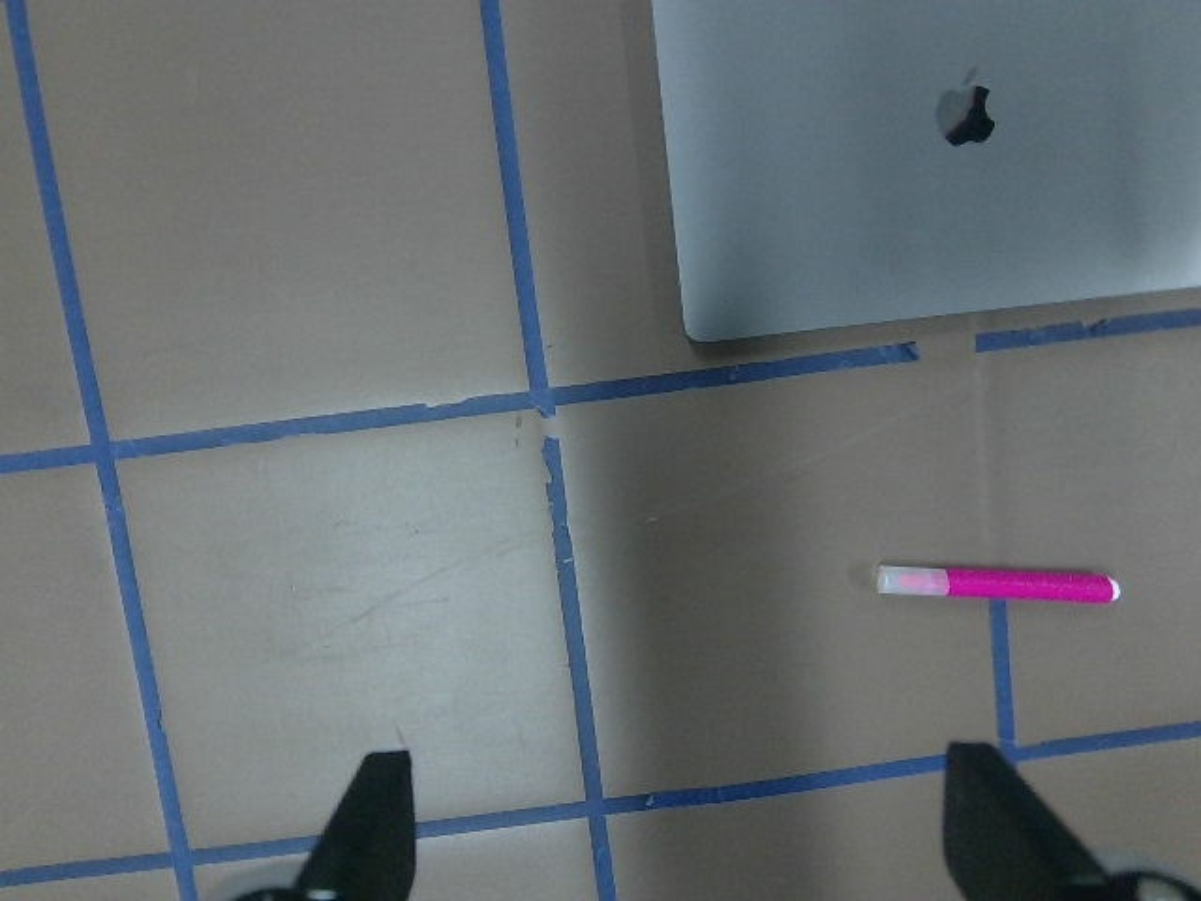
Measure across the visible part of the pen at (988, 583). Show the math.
Actual size ≈ 13.4 cm
Endpoints: (876, 578), (1118, 589)
Size in pixels = sqrt((1118 - 876)^2 + (589 - 578)^2) = 242 px
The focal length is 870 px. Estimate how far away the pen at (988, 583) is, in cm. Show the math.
Depth = focal length * actual size / size in pixels = 870 * 13.4 / 242 = 48.2 cm
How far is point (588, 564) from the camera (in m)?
0.483
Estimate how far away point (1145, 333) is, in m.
0.473
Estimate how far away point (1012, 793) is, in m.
0.125
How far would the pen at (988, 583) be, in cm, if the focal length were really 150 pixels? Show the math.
Depth = focal length * actual size / size in pixels = 150 * 13.4 / 242 = 8.3 cm
